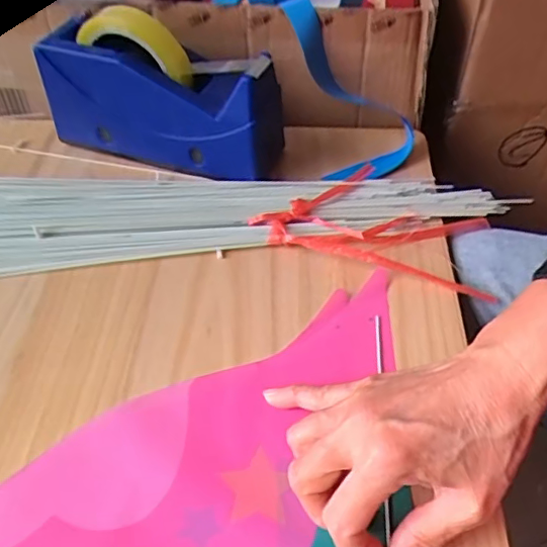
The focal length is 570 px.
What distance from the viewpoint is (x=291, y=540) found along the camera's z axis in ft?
0.989

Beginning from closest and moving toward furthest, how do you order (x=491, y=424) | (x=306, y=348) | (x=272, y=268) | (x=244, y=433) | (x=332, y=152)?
(x=491, y=424), (x=244, y=433), (x=306, y=348), (x=272, y=268), (x=332, y=152)

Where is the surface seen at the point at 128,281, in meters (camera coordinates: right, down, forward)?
(-0.110, 0.006, 0.430)

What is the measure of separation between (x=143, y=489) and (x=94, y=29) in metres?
0.377

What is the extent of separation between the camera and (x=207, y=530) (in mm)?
306

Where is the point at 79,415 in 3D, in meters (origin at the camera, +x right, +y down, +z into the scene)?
(-0.122, 0.089, 0.356)

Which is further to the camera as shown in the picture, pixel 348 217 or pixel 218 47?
pixel 218 47

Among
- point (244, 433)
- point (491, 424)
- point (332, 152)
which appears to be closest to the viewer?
point (491, 424)

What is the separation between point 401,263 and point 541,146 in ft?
0.931

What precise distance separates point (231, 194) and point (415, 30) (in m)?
0.222

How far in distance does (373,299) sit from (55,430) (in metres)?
0.227

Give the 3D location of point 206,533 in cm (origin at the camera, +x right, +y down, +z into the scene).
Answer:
(-3.6, 14.0, 30.5)

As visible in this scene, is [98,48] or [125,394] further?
[98,48]

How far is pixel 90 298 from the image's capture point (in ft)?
1.378

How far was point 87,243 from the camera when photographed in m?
0.449

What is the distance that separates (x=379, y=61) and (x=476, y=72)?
0.096 m

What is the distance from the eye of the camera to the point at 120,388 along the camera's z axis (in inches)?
14.37

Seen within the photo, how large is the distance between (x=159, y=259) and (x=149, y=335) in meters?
0.069

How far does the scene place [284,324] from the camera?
0.395 meters

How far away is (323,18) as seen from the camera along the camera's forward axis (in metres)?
0.513

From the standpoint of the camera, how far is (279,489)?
0.318 metres

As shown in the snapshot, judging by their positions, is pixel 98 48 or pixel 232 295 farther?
pixel 98 48

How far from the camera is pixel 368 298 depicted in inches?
15.97
